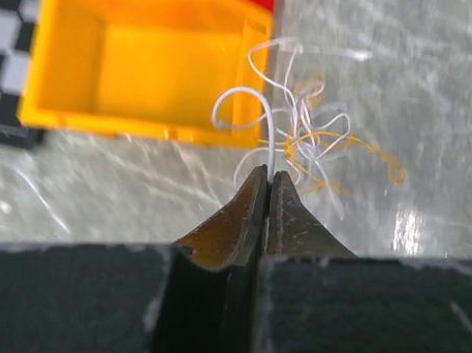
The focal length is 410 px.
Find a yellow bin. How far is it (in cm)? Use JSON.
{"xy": [136, 57], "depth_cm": 38.7}
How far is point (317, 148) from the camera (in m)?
0.365
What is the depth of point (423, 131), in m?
0.360
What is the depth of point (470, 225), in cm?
34.7
